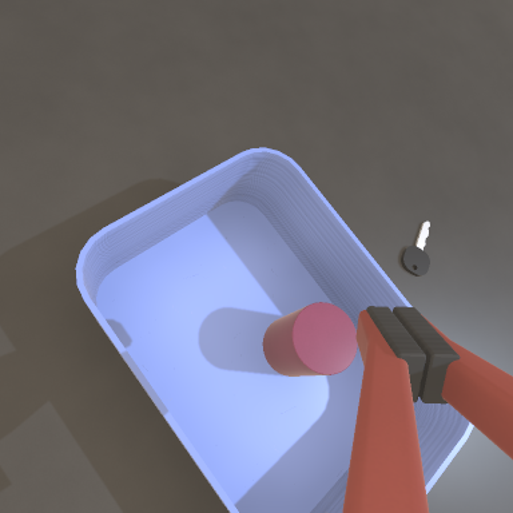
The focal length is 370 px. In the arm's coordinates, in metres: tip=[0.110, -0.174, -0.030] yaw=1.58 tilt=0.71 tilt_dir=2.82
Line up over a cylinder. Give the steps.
Cylinder: at (311, 341)
Going straight down, the gripper lands at: (308, 344)
Offset right in the picture: about 0.002 m
Offset up in the picture: about 0.001 m
Picture right, in the arm's axes = (cos(yaw), sin(yaw)) = (cos(1.58), sin(1.58)) = (-0.009, 1.000)
Picture up, in the arm's axes = (-sin(yaw), cos(yaw)) = (-1.000, -0.009)
Move = offset right * picture right + offset up * picture up = 0.002 * (-0.009, 1.000) + 0.001 * (-1.000, -0.009) = (-0.001, 0.002) m
New position = tip + move = (0.110, -0.174) + (-0.001, 0.002) = (0.109, -0.172) m
Length of the move = sqrt((-0.001)^2 + 0.002^2) = 0.002 m
Lined up before moving (within 0.02 m)? 0.002 < 0.02, so yes
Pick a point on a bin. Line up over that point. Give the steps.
Bin: at (214, 319)
Going straight down, the gripper lands at: (308, 344)
Offset right in the picture: about -0.036 m
Offset up in the picture: about 0.015 m
Picture right, in the arm's axes = (cos(yaw), sin(yaw)) = (cos(1.58), sin(1.58)) = (-0.009, 1.000)
Picture up, in the arm's axes = (-sin(yaw), cos(yaw)) = (-1.000, -0.009)
Move = offset right * picture right + offset up * picture up = -0.036 * (-0.009, 1.000) + 0.015 * (-1.000, -0.009) = (-0.015, -0.036) m
New position = tip + move = (0.110, -0.174) + (-0.015, -0.036) = (0.095, -0.210) m
Length of the move = sqrt((-0.015)^2 + (-0.036)^2) = 0.039 m
Lined up before moving (within 0.02 m)? 0.039 >= 0.02, so no
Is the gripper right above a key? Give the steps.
Key: at (417, 254)
Going straight down, the gripper lands at: (308, 344)
Offset right in the picture: about 0.106 m
Offset up in the picture: about 0.070 m
Picture right, in the arm's axes = (cos(yaw), sin(yaw)) = (cos(1.58), sin(1.58)) = (-0.009, 1.000)
Picture up, in the arm's axes = (-sin(yaw), cos(yaw)) = (-1.000, -0.009)
Move = offset right * picture right + offset up * picture up = 0.106 * (-0.009, 1.000) + 0.070 * (-1.000, -0.009) = (-0.071, 0.105) m
New position = tip + move = (0.110, -0.174) + (-0.071, 0.105) = (0.039, -0.069) m
Length of the move = sqrt((-0.071)^2 + 0.105^2) = 0.127 m
Lined up (within 0.02 m)? 0.127 >= 0.02, so no
